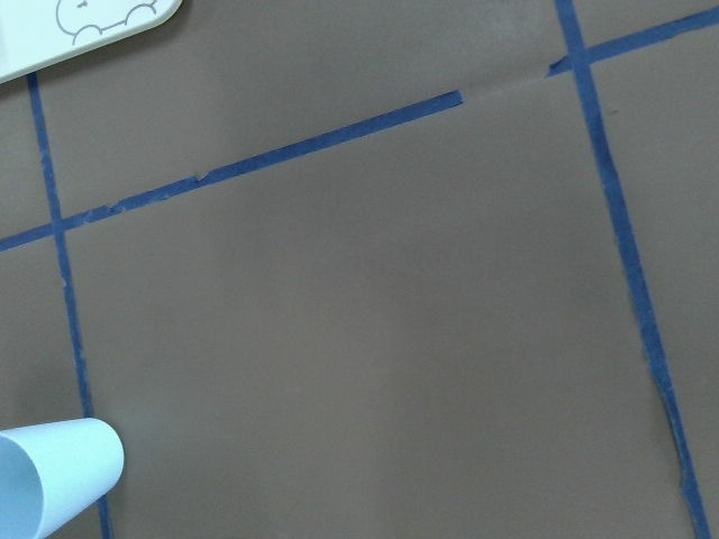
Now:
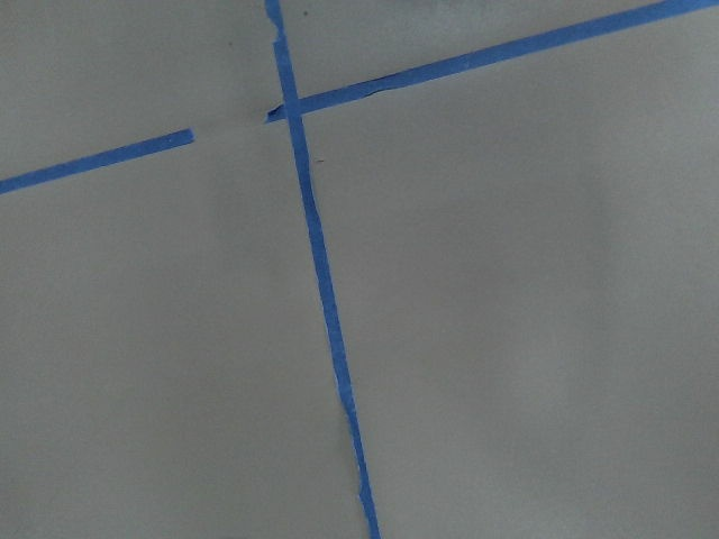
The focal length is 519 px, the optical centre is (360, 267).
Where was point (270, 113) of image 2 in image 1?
[553, 66]
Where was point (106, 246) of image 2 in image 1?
[363, 221]
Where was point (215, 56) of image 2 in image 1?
[485, 14]
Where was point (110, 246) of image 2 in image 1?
[368, 221]
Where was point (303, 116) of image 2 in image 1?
[592, 66]
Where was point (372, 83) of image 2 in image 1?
[673, 24]
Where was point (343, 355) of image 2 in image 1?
[653, 326]
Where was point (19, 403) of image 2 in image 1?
[264, 396]
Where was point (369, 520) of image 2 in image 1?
[696, 519]
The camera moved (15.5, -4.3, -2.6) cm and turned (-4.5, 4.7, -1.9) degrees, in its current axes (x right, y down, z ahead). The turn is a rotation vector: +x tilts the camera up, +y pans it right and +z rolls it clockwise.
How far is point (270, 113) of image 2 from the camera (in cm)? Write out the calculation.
In image 1: (553, 66)
Lens distortion: small
Corrected for the turn = (553, 66) rotated by (4.5, -4.7, 1.9) degrees = (519, 30)
Parallax in x = 519 - 270 = 249 px
Pixels from centre = 519 - 360 = 159 px
Depth = (focal length × move right - pixels from centre × move ahead) / parallax = (519 × 15.5 - 159 × (-2.6)) / 249 = (8044.5 - (-413.4)) / 249 = 8457.9 / 249 = 34.0 cm
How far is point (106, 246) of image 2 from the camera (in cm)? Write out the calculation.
In image 1: (363, 221)
Lens distortion: small
Corrected for the turn = (363, 221) rotated by (4.5, -4.7, 1.9) degrees = (322, 179)
Parallax in x = 322 - 106 = 216 px
Pixels from centre = 322 - 360 = -38 px
Depth = (focal length × move right - pixels from centre × move ahead) / parallax = (519 × 15.5 - (-38) × (-2.6)) / 216 = (8044.5 - 98.8) / 216 = 7945.7 / 216 = 36.8 cm
